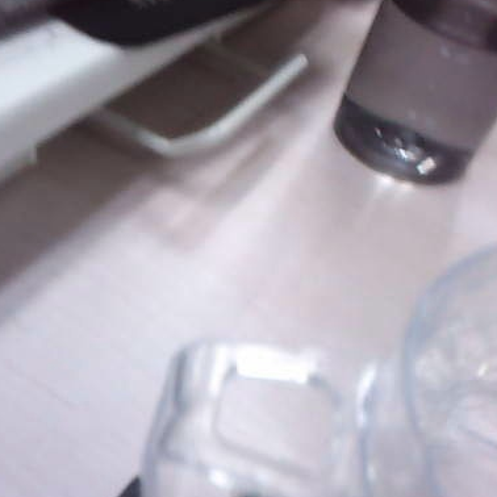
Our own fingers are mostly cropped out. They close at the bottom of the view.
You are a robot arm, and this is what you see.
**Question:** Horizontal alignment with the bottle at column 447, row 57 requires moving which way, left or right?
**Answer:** Right.

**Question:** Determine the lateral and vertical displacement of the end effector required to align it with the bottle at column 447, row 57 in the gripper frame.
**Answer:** Right: 3.5 in, up: 1.2 in.

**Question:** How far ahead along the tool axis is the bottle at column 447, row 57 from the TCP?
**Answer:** Around 7.4 in.

